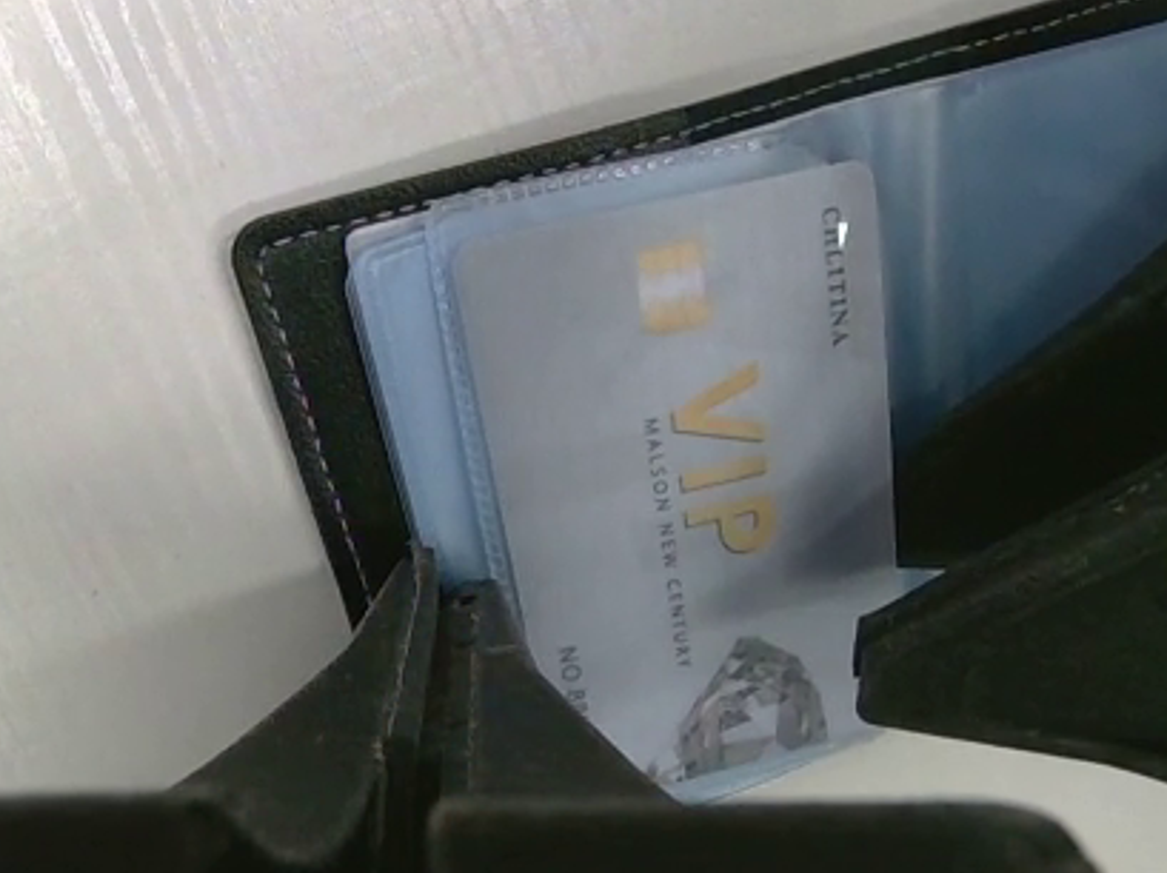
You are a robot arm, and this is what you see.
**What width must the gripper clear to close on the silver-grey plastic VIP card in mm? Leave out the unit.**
54

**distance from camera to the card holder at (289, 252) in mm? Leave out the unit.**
136

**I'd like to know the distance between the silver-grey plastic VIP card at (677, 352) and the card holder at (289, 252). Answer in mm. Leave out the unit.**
50

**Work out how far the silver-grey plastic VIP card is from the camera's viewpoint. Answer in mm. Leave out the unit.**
143

